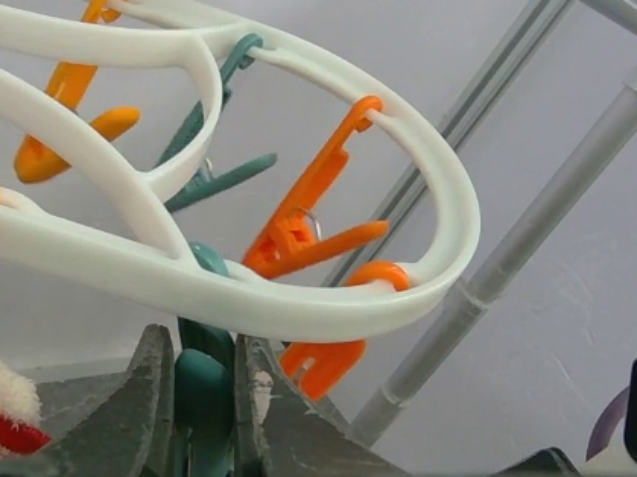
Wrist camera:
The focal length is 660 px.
Prompt: Which one is more distant from the lens: the teal clip at pixel column 201, row 413 or the surface at column 573, row 357?
Response: surface at column 573, row 357

Prompt: is the surface at column 522, row 342 further away than 500mm from cam
(Y/N)
Response: Y

Prompt: Tell me the distance from the viewpoint to the surface at column 382, row 0. Use mm. Digits only.
Response: 628

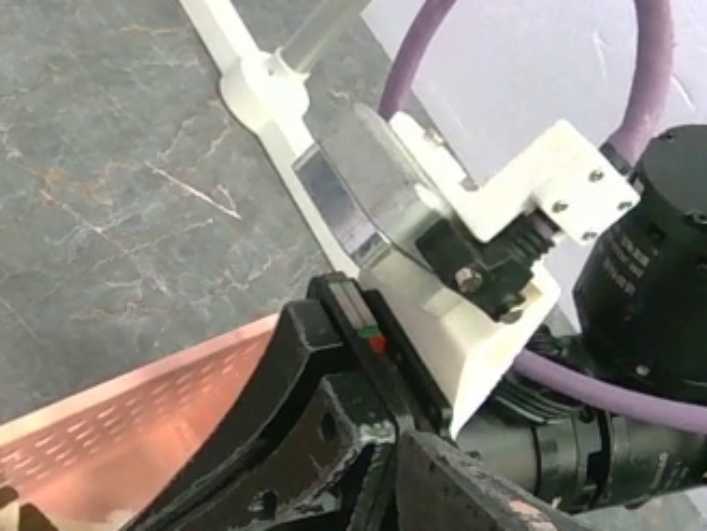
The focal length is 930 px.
Prompt: Which one is more distant from the lens: the surface at column 63, row 149 or the surface at column 33, row 351?
Response: surface at column 63, row 149

Prompt: is the surface at column 181, row 435 further away than 930mm from cam
(Y/N)
Response: N

Prompt: Tell me the distance from the viewpoint to the surface at column 123, row 381. Use mm. Digits only.
Response: 305

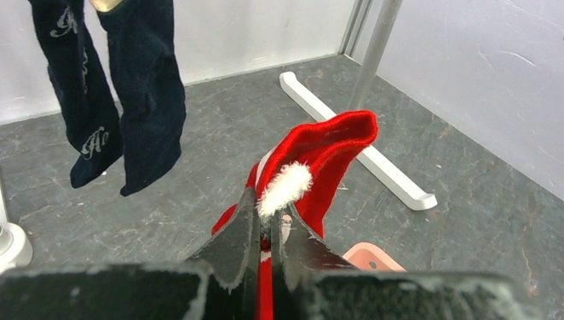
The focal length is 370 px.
Prompt: Which one is more distant from the lens: the surface at column 386, row 82 or the white pom-pom at pixel column 285, row 189?
Response: surface at column 386, row 82

Prompt: is the surface at column 560, row 26 further away than 410mm from cam
(Y/N)
Response: Y

Prompt: Tell me the distance from the viewpoint to the surface at column 63, row 103. Use mm. Digits only.
Response: 221

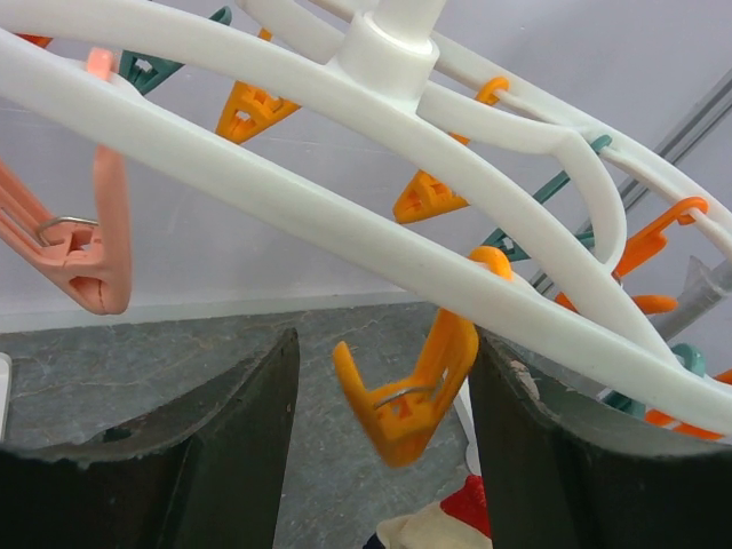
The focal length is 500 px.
Prompt: Which one is more distant from the lens: the surface at column 73, row 161 or the surface at column 427, row 524?
Response: surface at column 73, row 161

Prompt: is the surface at column 236, row 216 further away than 800mm from cam
(Y/N)
Response: N

Prompt: Tell me the distance from the viewpoint to the surface at column 6, row 342. Use mm. Digits only.
Response: 494

